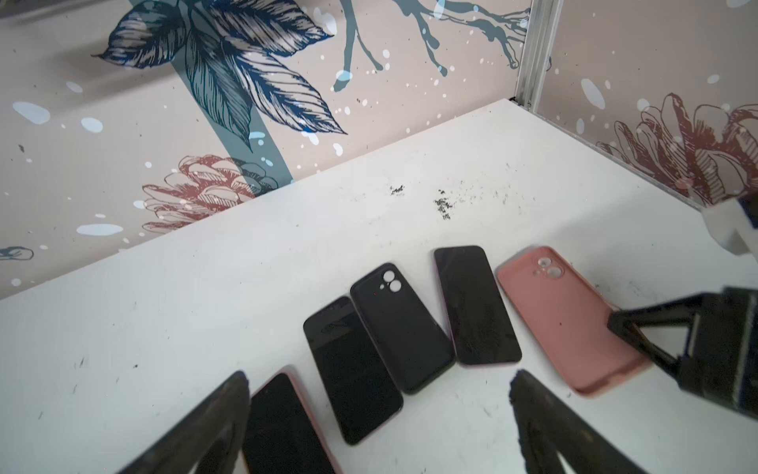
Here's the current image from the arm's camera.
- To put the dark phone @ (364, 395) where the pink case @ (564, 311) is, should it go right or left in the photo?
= right
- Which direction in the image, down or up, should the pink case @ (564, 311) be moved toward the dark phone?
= down
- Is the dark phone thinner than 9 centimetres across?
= yes
